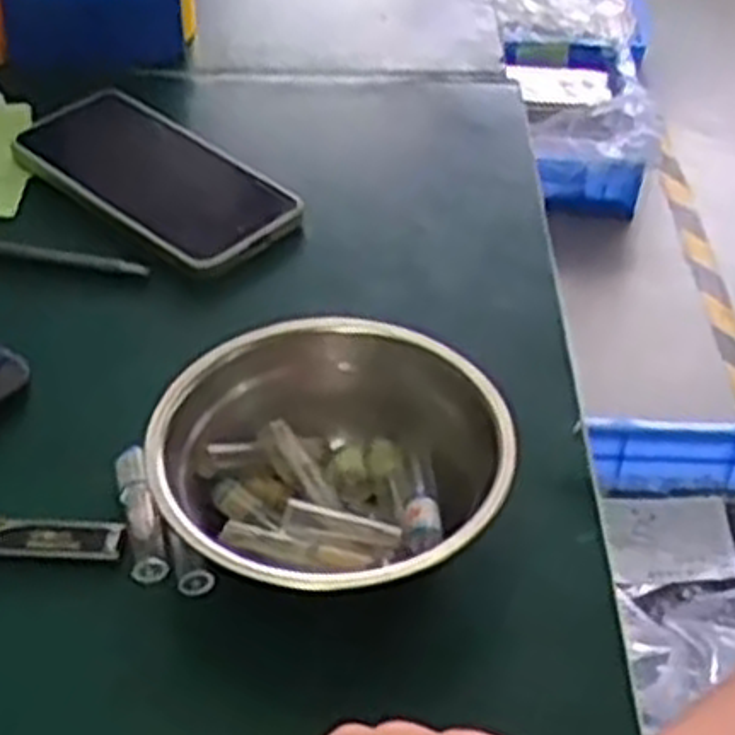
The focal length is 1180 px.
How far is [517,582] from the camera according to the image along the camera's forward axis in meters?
0.437

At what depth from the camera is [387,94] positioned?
26.54 inches

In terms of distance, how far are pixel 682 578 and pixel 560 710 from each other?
1.674ft

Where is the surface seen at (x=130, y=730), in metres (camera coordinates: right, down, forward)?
(-0.080, 0.124, 0.400)

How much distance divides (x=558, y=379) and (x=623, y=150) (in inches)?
47.69

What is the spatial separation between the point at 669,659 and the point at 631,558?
11.5 cm

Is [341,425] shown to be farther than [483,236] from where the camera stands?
No

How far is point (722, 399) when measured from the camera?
1547mm

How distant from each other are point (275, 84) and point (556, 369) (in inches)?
10.52

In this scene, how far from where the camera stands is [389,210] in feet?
1.959

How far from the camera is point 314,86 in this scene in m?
0.679

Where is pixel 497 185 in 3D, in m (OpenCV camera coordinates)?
(0.067, -0.093, 0.611)

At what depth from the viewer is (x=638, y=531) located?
0.910 metres

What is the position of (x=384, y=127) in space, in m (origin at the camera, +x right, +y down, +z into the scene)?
(0.010, -0.130, 0.648)

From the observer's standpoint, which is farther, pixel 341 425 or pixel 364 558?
pixel 341 425

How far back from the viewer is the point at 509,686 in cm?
41.5

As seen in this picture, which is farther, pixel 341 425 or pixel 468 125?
pixel 468 125

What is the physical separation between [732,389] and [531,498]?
1.163 m

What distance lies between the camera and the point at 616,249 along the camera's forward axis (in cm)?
172.9

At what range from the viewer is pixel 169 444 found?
416 mm

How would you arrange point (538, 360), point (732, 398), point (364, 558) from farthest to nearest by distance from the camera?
point (732, 398), point (538, 360), point (364, 558)

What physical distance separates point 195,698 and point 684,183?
1.503 metres

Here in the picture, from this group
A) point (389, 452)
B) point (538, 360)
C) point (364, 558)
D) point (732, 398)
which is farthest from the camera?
point (732, 398)
